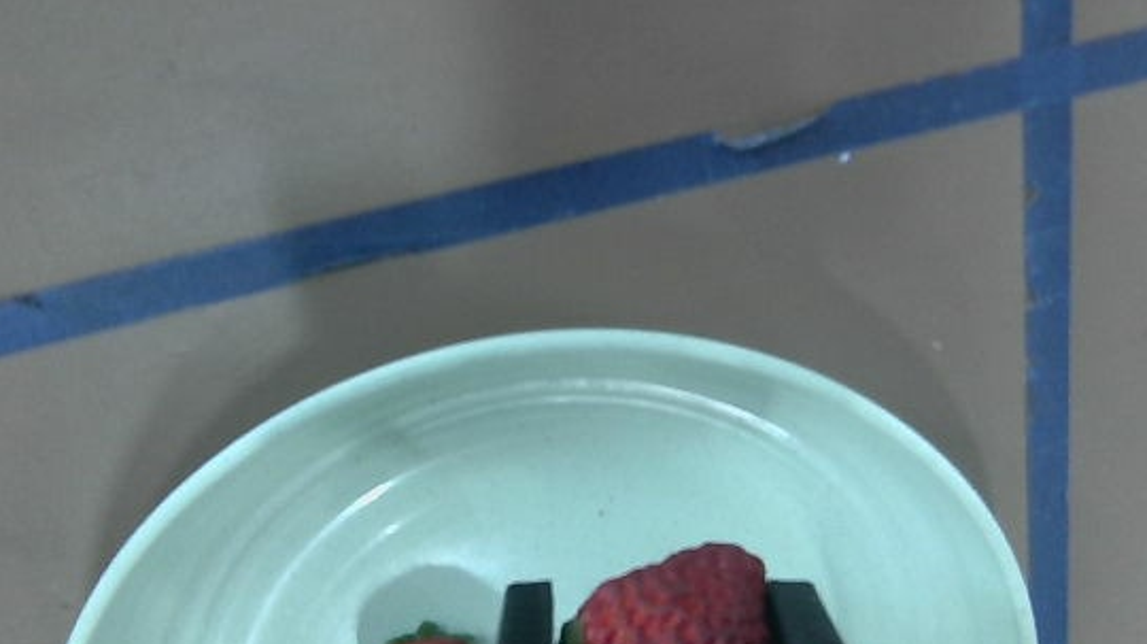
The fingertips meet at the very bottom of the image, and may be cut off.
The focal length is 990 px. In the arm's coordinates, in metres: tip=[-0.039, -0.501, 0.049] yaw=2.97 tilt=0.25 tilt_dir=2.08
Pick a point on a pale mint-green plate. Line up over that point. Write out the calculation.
Pale mint-green plate: at (563, 455)
Going straight down, the gripper lands at: (664, 639)
Gap right in the picture ≈ -0.011 m
Gap up in the picture ≈ 0.014 m
Picture right, in the arm's axes = (cos(yaw), sin(yaw)) = (cos(2.97), sin(2.97)) = (-0.985, 0.171)
Picture up, in the arm's axes = (-sin(yaw), cos(yaw)) = (-0.171, -0.985)
Move = gap right × picture right + gap up × picture up = -0.011 × (-0.985, 0.171) + 0.014 × (-0.171, -0.985) = (0.008, -0.016) m
New position = tip + move = (-0.039, -0.501) + (0.008, -0.016) = (-0.031, -0.517) m
Distance to move = √(0.008² + (-0.016)²) = 0.018 m
Already lined up (within 0.02 m)? 0.018 < 0.02, so yes
